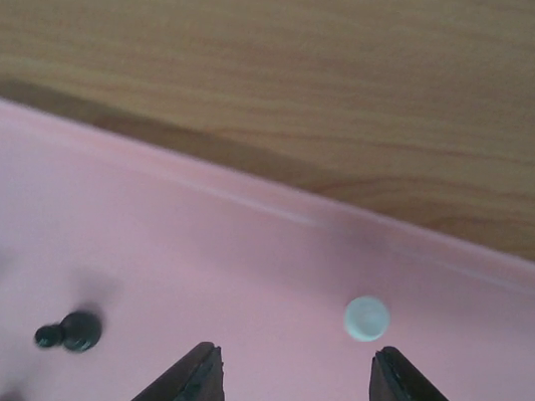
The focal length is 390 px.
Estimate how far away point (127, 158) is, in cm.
16.1
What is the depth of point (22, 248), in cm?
15.9
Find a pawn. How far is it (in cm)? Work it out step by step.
Pixel: (77, 332)
Edge pixels: (43, 348), (100, 321)
Apparent size = sqrt((100 - 43)^2 + (348 - 321)^2) = 63 px
Physical size ≈ 2.2 cm
Distance from the camera = focal length * physical size / apparent size = 390 * 2.2 / 63 = 13.6 cm
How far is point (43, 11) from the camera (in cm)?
17.9
